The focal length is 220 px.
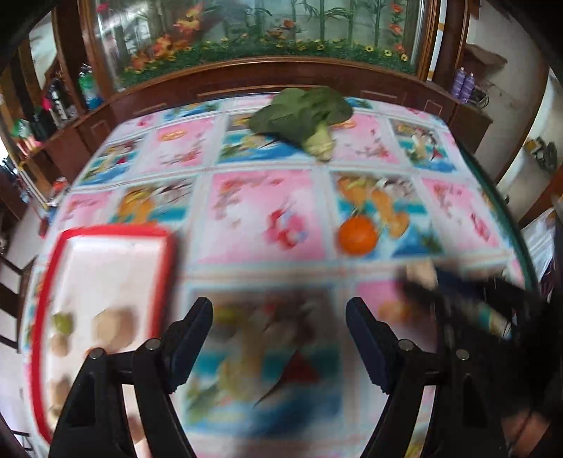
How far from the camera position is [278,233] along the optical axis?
0.204 meters

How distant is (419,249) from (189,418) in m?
0.265

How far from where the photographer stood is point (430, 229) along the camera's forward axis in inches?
8.12

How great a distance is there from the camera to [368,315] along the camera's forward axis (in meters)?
0.090

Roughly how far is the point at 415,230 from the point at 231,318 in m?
0.208

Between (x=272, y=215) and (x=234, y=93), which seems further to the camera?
(x=234, y=93)

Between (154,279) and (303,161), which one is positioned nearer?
(154,279)

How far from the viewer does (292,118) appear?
239mm

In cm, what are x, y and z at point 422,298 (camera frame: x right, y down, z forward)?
(10.3, 4.0, 12.6)

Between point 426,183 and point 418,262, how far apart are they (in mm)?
140

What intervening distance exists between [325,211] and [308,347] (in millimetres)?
133

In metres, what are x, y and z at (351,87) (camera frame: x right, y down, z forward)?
(0.378, -0.803, 0.862)

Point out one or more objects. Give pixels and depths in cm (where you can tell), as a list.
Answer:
- red-rimmed white tray [165, 243]: 16.5 cm
- flowered glass panel [267, 39]

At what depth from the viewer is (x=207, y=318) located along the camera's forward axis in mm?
100

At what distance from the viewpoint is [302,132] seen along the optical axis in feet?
0.789

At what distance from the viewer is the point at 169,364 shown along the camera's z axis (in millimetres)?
62

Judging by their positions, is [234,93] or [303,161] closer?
[303,161]

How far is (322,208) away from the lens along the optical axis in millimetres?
220
